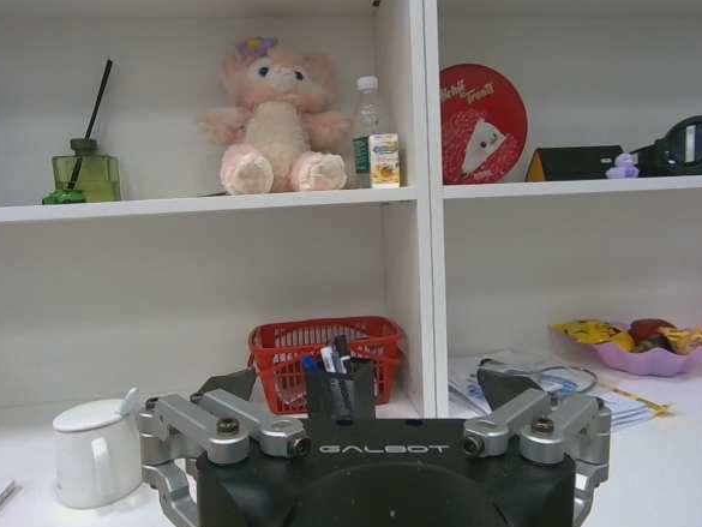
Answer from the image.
Assess if the spot at pixel (x=594, y=190) is at a larger distance from the camera than the spot at pixel (x=142, y=288). Write 1 for yes and 0 for no. -> 0
distance the pen holder at (x=339, y=393) and the spot at pixel (x=357, y=283) -> 32.6 centimetres
Q: distance between the spot at pixel (x=424, y=294) and the spot at pixel (x=689, y=345)? -> 49.7 centimetres
Compute the norm of the vector from the spot at pixel (x=54, y=355) to the spot at pixel (x=684, y=258). -> 127.1 centimetres
Give me the depth of the pen holder at (x=339, y=393). -> 60.5 centimetres
the spot at pixel (x=357, y=283) further than 54 centimetres from cam
Write 1 for yes and 0 for no. -> 1
Say the depth of the spot at pixel (x=424, y=294). -> 67.5 centimetres
Compare the depth of the spot at pixel (x=684, y=258) and the spot at pixel (x=54, y=355); which is closer to the camera? -> the spot at pixel (x=54, y=355)
